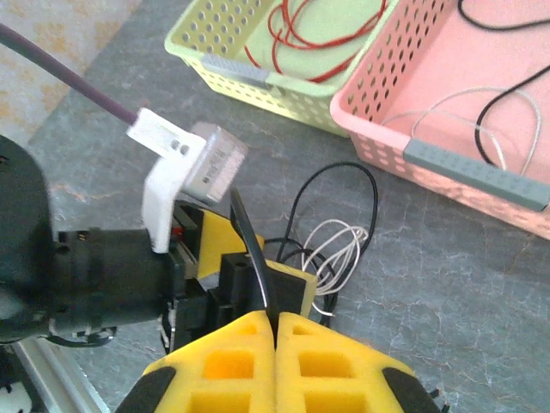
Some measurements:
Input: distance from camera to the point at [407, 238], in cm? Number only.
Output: 27.1
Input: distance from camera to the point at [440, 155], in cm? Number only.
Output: 20.0
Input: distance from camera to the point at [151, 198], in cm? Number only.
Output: 18.7
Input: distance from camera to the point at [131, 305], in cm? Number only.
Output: 18.2
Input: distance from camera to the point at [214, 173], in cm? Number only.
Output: 18.3
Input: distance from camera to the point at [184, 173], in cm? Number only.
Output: 17.6
